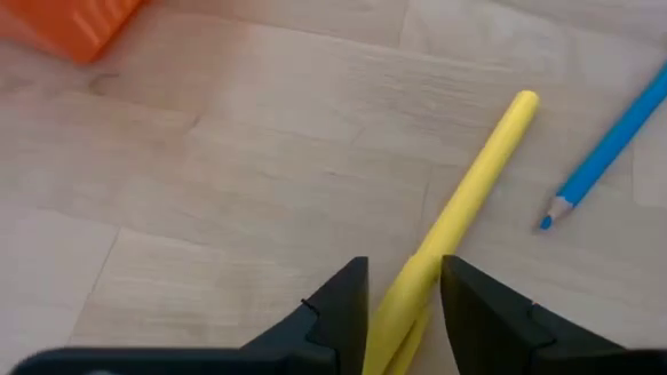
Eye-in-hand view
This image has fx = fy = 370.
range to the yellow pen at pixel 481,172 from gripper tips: 0.05 m
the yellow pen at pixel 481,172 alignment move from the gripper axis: 0.03 m right, 0.02 m up
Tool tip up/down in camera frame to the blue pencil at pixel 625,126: up
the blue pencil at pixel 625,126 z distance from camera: 0.13 m
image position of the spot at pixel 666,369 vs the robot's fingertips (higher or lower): lower
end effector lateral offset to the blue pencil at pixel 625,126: 0.08 m right
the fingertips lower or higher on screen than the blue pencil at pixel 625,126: lower
